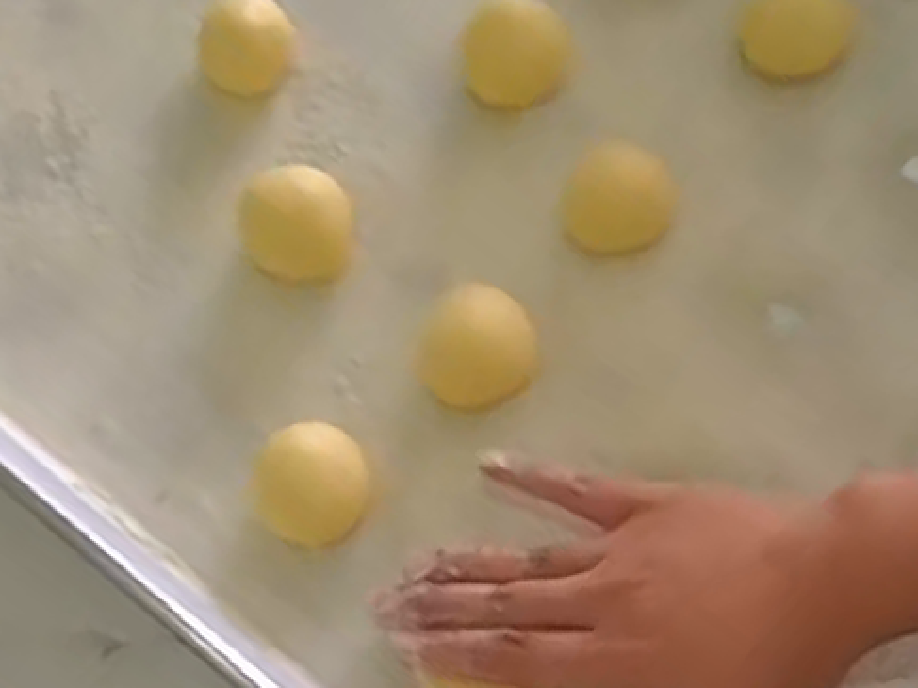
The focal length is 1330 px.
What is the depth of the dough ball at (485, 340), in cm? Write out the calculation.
Edges: (478, 283), (478, 413)
True span: about 5.0 cm
Span in the image = 413 - 283 = 130 px
Distance from the camera = focal length * true span / span in the image = 1330 * 5.0 / 130 = 51.2 cm
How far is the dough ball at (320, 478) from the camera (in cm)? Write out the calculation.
Edges: (311, 421), (311, 551)
True span: about 4.7 cm
Span in the image = 551 - 421 = 130 px
Distance from the camera = focal length * true span / span in the image = 1330 * 4.7 / 130 = 48.1 cm
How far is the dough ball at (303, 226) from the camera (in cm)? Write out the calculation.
Edges: (296, 164), (296, 287)
True span: about 4.8 cm
Span in the image = 287 - 164 = 123 px
Distance from the camera = focal length * true span / span in the image = 1330 * 4.8 / 123 = 51.9 cm
